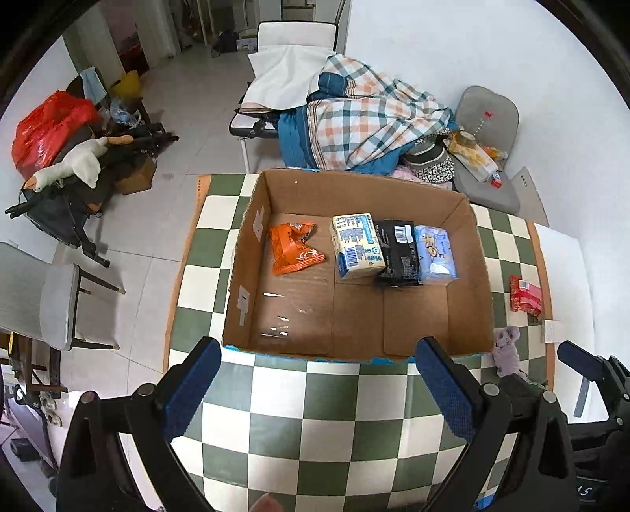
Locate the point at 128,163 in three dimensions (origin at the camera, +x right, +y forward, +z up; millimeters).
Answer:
(-1320, 1180, 729)

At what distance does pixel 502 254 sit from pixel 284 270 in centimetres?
46.2

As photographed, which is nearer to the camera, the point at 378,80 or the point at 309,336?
the point at 309,336

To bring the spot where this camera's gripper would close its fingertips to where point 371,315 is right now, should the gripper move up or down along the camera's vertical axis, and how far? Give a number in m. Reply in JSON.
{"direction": "down", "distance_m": 0.037}

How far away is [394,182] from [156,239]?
133.6cm

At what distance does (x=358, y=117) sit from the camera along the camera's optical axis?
2.531ft

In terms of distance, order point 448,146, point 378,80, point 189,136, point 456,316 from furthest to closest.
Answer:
1. point 189,136
2. point 448,146
3. point 378,80
4. point 456,316

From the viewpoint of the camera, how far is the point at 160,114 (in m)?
1.591

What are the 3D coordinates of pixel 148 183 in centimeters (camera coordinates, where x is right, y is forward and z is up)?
(-113.5, 126.1, 57.1)

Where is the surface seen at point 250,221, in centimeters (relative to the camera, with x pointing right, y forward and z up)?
(-8.9, 30.9, 6.2)

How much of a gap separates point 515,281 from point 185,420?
569 millimetres

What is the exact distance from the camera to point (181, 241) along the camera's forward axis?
1.164m

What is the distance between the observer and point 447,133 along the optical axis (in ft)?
2.759

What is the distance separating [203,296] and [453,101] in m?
1.271

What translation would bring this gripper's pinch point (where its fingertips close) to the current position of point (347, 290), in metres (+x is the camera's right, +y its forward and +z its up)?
(0.046, 0.239, 0.000)

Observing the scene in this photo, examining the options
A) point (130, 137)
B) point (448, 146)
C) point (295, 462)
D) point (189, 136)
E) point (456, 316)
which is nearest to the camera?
point (295, 462)

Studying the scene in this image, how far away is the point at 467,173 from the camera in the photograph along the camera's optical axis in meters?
0.879

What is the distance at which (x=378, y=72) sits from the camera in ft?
2.563

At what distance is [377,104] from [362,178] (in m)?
0.698

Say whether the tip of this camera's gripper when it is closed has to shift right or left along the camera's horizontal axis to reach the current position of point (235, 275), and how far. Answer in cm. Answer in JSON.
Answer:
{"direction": "left", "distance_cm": 9.5}

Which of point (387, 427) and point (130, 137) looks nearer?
point (387, 427)

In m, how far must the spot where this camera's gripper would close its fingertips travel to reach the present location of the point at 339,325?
0.227

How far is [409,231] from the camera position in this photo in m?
0.390

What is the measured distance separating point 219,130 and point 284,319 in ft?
5.618

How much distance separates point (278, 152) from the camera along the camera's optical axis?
4.577 feet

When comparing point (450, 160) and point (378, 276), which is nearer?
point (378, 276)

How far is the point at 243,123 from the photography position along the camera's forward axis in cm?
90.3
